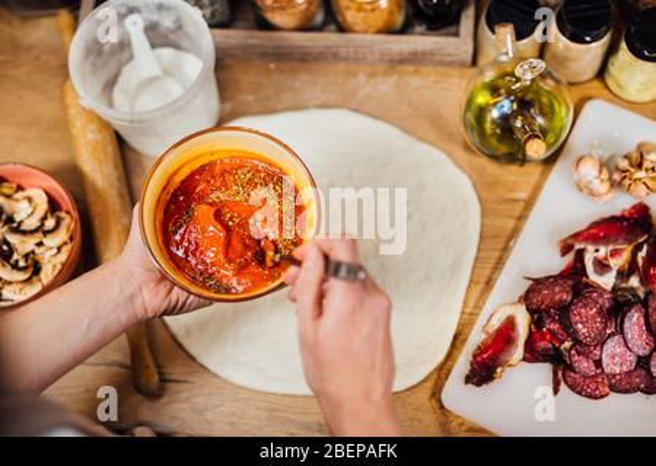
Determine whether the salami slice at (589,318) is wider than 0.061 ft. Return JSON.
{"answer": true}
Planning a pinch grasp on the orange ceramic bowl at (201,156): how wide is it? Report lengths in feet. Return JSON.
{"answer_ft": 0.5}
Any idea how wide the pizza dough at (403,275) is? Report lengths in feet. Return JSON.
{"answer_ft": 1.0}
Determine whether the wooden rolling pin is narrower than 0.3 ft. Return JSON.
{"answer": true}
